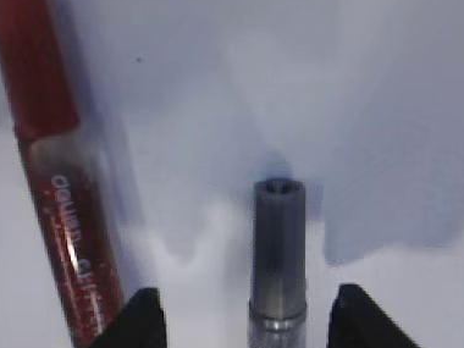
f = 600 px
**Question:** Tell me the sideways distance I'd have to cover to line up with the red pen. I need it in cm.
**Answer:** left: 4.1

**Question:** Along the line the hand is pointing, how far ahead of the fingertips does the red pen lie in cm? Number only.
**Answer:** 2.3

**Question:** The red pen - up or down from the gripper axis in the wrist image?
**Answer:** up

